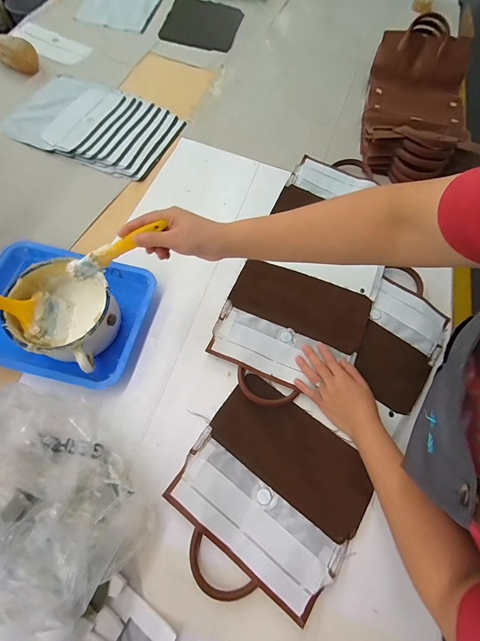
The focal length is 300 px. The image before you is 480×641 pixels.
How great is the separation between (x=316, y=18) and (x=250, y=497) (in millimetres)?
1545

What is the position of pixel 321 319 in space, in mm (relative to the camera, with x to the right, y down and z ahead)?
(149, 0, 543)

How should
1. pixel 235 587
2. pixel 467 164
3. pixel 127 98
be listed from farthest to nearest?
pixel 127 98 → pixel 467 164 → pixel 235 587

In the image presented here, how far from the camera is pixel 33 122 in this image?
2.262ft

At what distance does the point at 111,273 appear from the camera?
541mm

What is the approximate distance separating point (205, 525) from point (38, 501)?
8.38 inches

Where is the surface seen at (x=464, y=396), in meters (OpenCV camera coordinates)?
(0.181, 0.061, 0.242)

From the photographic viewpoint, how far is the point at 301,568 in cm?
38.8

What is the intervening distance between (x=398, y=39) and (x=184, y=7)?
0.71 m

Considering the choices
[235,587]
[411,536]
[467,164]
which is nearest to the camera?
[411,536]

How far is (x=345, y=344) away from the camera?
1.718 feet

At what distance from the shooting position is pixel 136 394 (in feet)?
1.54

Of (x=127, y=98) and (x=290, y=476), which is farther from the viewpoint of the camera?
(x=127, y=98)

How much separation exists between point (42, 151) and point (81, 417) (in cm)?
61.8

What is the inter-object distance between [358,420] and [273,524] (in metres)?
0.19

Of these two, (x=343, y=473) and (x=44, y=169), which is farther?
(x=44, y=169)

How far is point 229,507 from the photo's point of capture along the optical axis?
415 millimetres

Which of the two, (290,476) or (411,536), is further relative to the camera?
(290,476)

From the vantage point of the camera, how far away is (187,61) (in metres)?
0.87

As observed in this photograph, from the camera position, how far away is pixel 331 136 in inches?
33.96

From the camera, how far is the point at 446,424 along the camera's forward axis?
0.830 feet

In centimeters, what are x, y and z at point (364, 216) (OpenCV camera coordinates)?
(13.2, -11.0, 31.5)

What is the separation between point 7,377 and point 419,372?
2.223 ft
